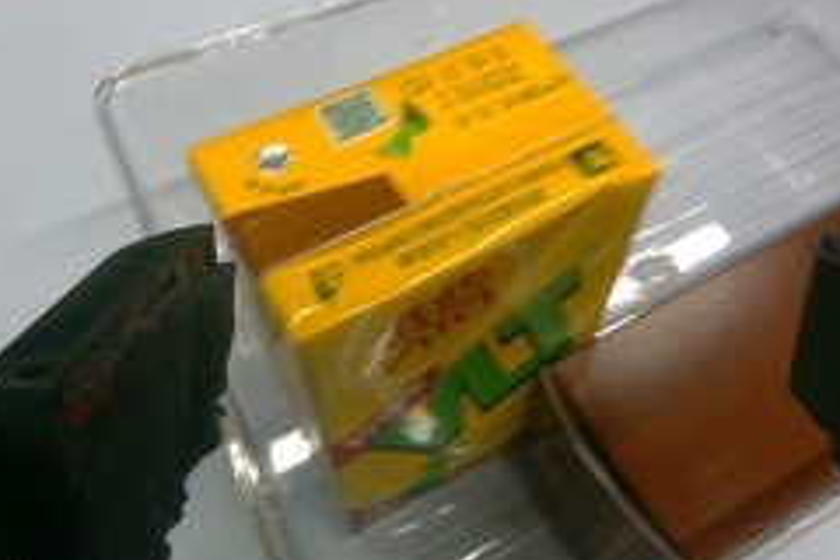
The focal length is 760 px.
Prompt: how far away is the flat brown box from the camera in this shot
Report lengths in m. Round it.
Response: 0.16 m from the camera.

Prompt: At what distance from the camera does the yellow drink carton appear in m? Round it.
Response: Around 0.11 m.

Prompt: narrower than 0.05 m, the yellow drink carton? Answer yes or no.
Response: No

Prompt: What is the Euclidean distance between the yellow drink carton at pixel column 453, row 267 and the flat brown box at pixel column 754, row 327 in m? Round it.
Response: Around 0.08 m, point to point.

